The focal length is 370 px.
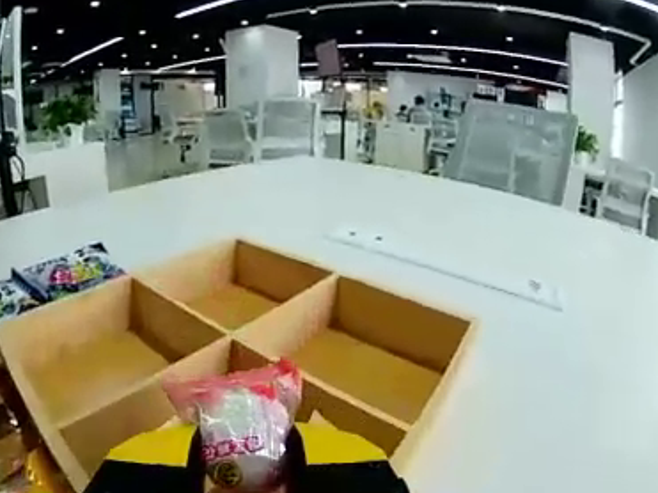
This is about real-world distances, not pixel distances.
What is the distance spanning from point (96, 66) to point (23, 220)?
559.6 cm

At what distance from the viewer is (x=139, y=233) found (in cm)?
42.8

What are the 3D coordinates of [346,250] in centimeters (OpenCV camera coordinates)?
(2.0, 0.5, 41.9)

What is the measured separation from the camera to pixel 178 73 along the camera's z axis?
4.796 meters

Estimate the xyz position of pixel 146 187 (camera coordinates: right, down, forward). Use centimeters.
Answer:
(-35.5, -12.1, 66.5)

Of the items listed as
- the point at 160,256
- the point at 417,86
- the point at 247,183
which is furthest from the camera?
the point at 417,86

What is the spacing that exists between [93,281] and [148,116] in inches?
215.44

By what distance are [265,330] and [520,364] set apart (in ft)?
0.624

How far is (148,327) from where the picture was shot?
0.727ft

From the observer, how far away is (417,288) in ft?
1.136

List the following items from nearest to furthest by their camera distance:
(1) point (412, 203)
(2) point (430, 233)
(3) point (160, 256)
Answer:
(3) point (160, 256) → (2) point (430, 233) → (1) point (412, 203)

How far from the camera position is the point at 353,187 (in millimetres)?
737

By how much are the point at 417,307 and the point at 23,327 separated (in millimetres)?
238

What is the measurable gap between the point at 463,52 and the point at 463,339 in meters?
6.436

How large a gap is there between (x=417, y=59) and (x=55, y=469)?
6.426 metres

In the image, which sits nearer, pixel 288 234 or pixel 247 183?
pixel 288 234

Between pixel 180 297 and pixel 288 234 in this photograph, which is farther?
pixel 288 234

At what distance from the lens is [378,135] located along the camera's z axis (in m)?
5.425

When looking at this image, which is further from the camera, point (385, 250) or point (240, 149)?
point (240, 149)

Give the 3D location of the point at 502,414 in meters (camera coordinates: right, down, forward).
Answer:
(0.112, 0.099, 0.195)

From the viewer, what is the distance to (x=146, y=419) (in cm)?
13.6

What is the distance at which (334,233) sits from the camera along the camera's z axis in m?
0.474

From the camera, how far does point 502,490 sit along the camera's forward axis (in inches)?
5.64
